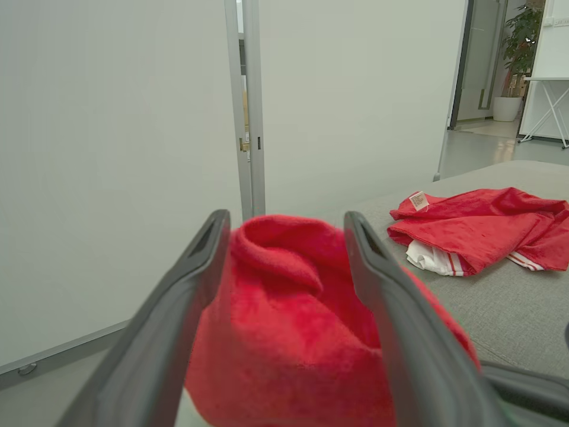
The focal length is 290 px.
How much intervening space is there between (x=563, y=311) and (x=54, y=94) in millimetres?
878

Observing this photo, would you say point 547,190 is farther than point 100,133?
Yes

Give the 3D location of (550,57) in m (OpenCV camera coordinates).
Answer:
(2.767, -1.620, 2.861)

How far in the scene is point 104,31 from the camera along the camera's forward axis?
0.526 meters

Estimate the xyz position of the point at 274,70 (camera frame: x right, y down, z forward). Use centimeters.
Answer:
(-2.5, -37.9, 75.1)

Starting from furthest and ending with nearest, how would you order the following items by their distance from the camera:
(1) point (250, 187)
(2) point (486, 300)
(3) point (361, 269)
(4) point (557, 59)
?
(4) point (557, 59), (1) point (250, 187), (2) point (486, 300), (3) point (361, 269)

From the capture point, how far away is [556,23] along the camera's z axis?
275.7cm

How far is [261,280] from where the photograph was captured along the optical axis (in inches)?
3.99

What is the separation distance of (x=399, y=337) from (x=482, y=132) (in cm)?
481.6

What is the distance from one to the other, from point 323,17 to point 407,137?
0.583 metres

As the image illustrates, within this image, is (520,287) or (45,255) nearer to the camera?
(520,287)

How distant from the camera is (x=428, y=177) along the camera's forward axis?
1320mm

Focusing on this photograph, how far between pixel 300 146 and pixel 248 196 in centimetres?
21.9

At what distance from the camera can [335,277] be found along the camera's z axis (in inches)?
4.26

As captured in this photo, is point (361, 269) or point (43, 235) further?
point (43, 235)

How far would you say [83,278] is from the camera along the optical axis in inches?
25.58

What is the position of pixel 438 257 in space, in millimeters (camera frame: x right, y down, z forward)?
(238, 68, 451)

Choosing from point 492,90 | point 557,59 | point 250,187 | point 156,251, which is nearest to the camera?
point 156,251

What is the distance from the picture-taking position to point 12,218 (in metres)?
0.538

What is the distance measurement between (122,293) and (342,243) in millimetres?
764

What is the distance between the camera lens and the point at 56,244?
596mm

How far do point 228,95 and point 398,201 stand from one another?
0.489 meters

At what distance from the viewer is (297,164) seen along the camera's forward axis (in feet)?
2.926
